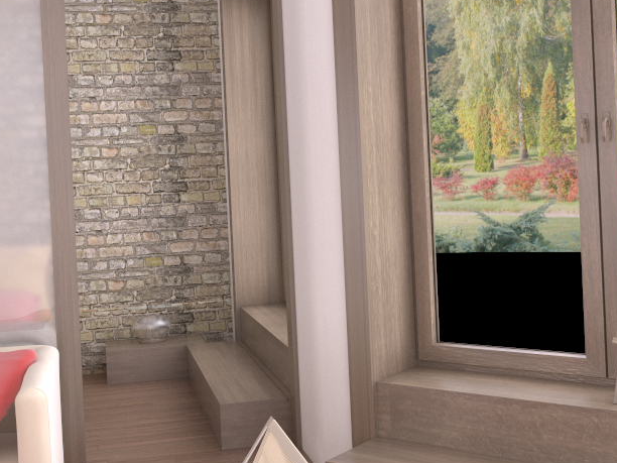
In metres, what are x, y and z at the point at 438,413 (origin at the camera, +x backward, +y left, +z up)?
(-3.80, -0.54, -0.76)

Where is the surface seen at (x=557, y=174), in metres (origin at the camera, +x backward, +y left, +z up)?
(-3.79, -1.05, 0.24)

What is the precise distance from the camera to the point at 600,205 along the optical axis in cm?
370

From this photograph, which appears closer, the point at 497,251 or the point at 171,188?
the point at 497,251

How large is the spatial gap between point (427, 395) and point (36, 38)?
89.3 inches

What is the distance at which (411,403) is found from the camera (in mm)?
3877

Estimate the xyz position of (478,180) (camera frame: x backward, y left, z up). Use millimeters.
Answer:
(-4004, -758, 231)

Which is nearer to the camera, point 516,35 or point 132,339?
point 516,35

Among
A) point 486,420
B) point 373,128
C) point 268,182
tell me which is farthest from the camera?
point 268,182

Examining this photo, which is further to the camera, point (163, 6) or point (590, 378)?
point (163, 6)

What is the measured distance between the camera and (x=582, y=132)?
12.0 feet

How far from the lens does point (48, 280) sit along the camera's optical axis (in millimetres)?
3877

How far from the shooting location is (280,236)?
6548mm

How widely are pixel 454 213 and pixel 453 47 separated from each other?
75 centimetres

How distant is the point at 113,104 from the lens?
665 centimetres

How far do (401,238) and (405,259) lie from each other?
106 millimetres

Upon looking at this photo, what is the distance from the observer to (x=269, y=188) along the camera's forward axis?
256 inches

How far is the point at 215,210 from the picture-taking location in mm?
6863

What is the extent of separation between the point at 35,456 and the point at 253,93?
3.99 m

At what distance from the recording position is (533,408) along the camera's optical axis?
11.6 ft

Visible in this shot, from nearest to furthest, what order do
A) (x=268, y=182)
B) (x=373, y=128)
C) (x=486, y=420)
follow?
(x=486, y=420) → (x=373, y=128) → (x=268, y=182)

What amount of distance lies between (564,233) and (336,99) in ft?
3.74

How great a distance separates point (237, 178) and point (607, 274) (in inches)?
130
